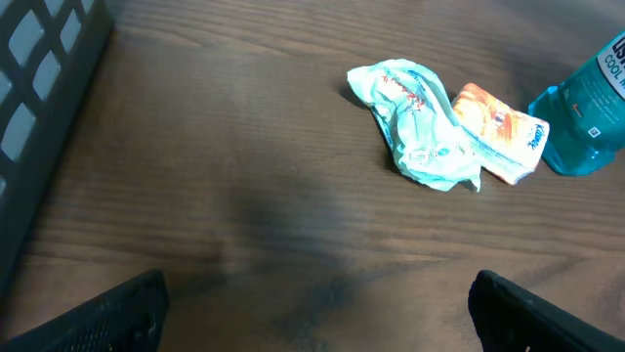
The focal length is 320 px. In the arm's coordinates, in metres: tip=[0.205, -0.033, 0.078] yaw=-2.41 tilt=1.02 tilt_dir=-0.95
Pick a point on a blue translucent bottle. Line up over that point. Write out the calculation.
Blue translucent bottle: pixel (580, 106)
Where the gripper would land: (281, 325)
Error right in the picture ~ 0.213 m
Error up in the picture ~ 0.152 m
Picture right, in the arm's axes = (cos(yaw), sin(yaw)) = (cos(-2.41), sin(-2.41)) = (-0.744, -0.668)
Picture up, in the arm's axes = (-sin(yaw), cos(yaw)) = (0.668, -0.744)
Move = error right * picture right + error up * picture up = 0.213 * (-0.744, -0.668) + 0.152 * (0.668, -0.744) = (-0.057, -0.255) m
Goal = tip + move = (0.205, -0.033) + (-0.057, -0.255) = (0.148, -0.288) m
Distance to move = sqrt((-0.057)**2 + (-0.255)**2) = 0.261 m
Lined up before the move (within 0.02 m)? 0.261 >= 0.02, so no
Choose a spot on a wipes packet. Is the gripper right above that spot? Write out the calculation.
Wipes packet: pixel (397, 87)
Where the gripper would land: (281, 325)
Error right in the picture ~ 0.070 m
Error up in the picture ~ 0.153 m
Picture right, in the arm's axes = (cos(yaw), sin(yaw)) = (cos(-2.41), sin(-2.41)) = (-0.744, -0.668)
Picture up, in the arm's axes = (-sin(yaw), cos(yaw)) = (0.668, -0.744)
Move = error right * picture right + error up * picture up = 0.070 * (-0.744, -0.668) + 0.153 * (0.668, -0.744) = (0.050, -0.161) m
Goal = tip + move = (0.205, -0.033) + (0.050, -0.161) = (0.255, -0.194) m
Distance to move = sqrt(0.050**2 + (-0.161)**2) = 0.169 m
Lined up (within 0.02 m)? 0.169 >= 0.02, so no
